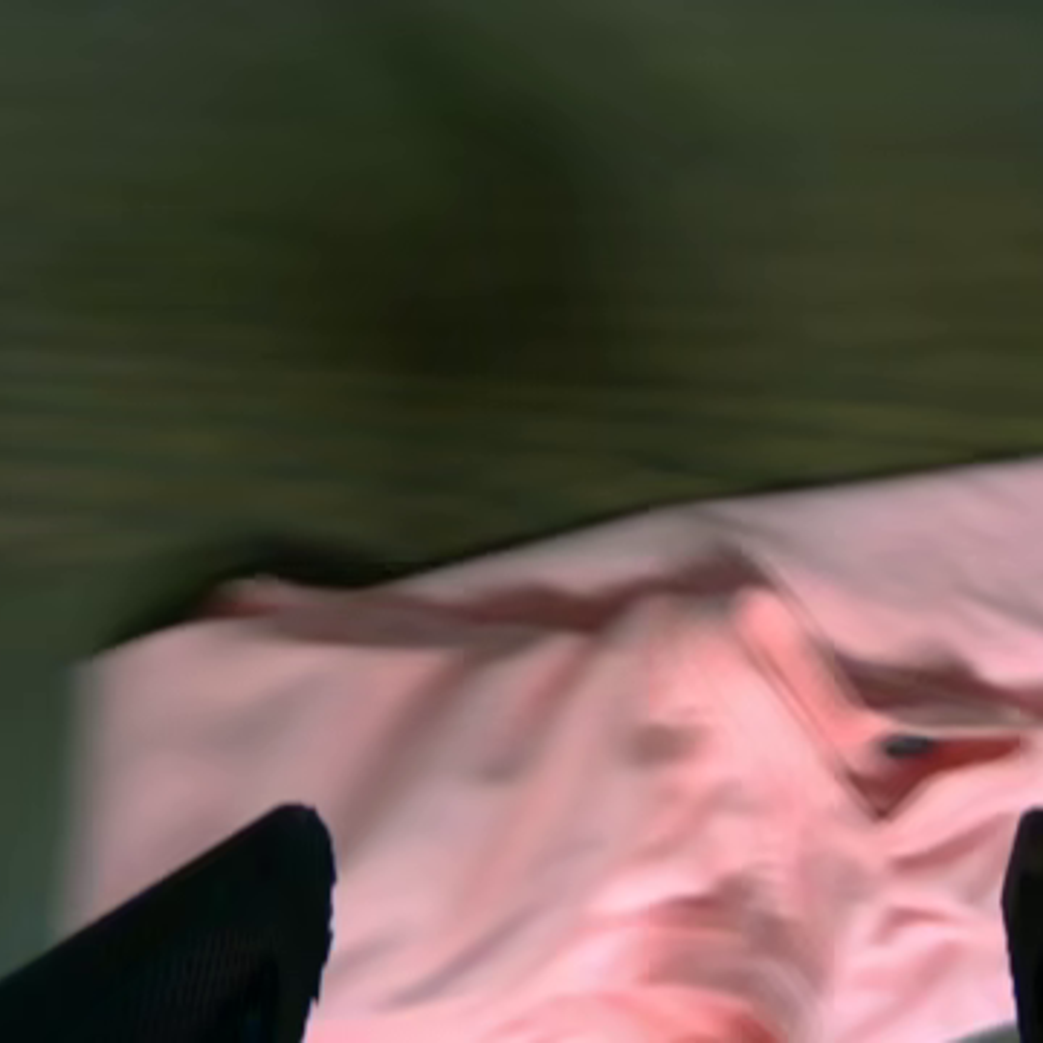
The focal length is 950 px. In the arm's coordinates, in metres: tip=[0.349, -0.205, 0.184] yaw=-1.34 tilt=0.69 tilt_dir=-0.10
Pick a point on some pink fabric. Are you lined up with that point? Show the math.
Pink fabric: pixel (575, 722)
Spot straight below the gripper: (490, 764)
Error right in the picture ≈ 0.023 m
Error up in the picture ≈ 0.011 m
Picture right, in the arm's axes = (cos(yaw), sin(yaw)) = (cos(-1.34), sin(-1.34)) = (0.229, -0.973)
Picture up, in the arm's axes = (-sin(yaw), cos(yaw)) = (0.973, 0.229)
Move = error right * picture right + error up * picture up = 0.023 * (0.229, -0.973) + 0.011 * (0.973, 0.229) = (0.016, -0.020) m
New position = tip + move = (0.349, -0.205) + (0.016, -0.020) = (0.365, -0.225) m
Distance to move = sqrt(0.016^2 + (-0.020)^2) = 0.026 m
Lined up (within 0.02 m)? 0.026 >= 0.02, so no
